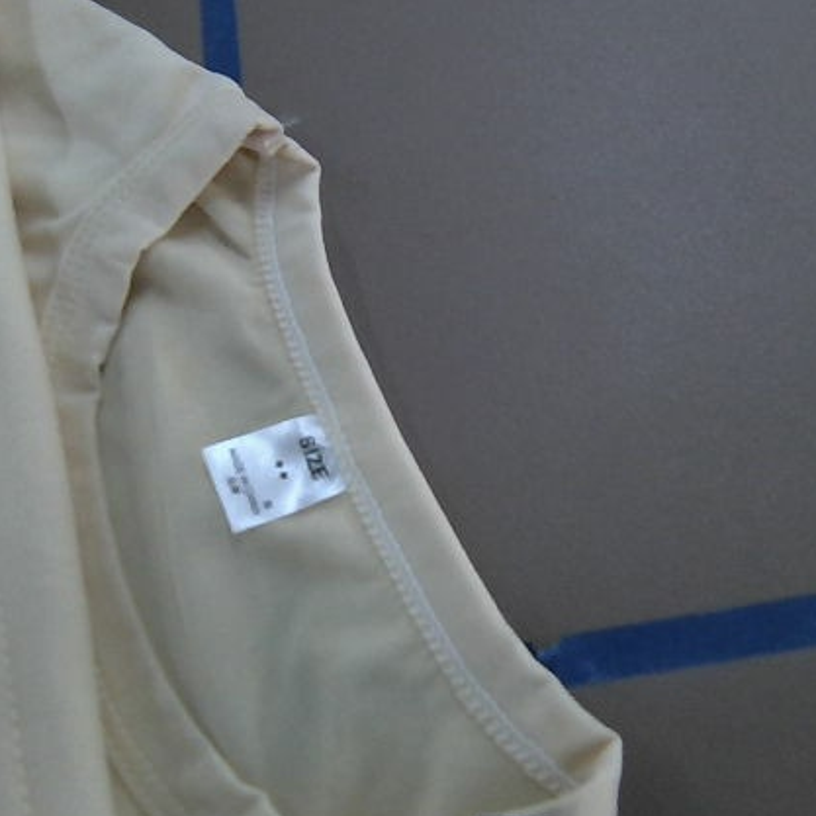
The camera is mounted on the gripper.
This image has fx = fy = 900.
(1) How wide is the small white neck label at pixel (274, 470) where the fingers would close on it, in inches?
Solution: 1 inch.
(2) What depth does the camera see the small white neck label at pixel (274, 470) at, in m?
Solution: 0.20 meters.
